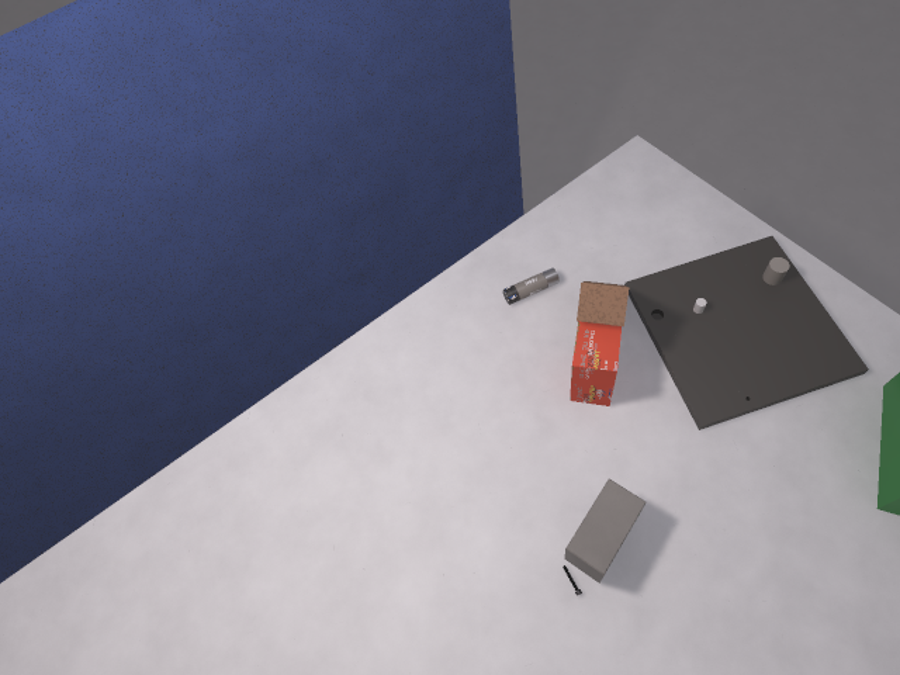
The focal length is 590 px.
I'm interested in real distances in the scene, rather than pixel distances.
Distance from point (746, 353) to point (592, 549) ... 11.5 inches
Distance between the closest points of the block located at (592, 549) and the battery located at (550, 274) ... 9.9 inches
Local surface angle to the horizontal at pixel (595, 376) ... 89 degrees
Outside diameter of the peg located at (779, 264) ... 0.9 inches
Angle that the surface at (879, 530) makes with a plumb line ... 90 degrees
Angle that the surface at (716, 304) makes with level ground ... 0 degrees
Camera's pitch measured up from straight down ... 31 degrees
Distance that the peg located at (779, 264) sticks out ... 1.0 inches
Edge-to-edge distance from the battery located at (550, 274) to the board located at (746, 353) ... 3.2 inches
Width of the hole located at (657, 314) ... 0.6 inches
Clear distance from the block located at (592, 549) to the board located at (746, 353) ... 4.6 inches
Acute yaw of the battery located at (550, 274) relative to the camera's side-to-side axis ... 23 degrees
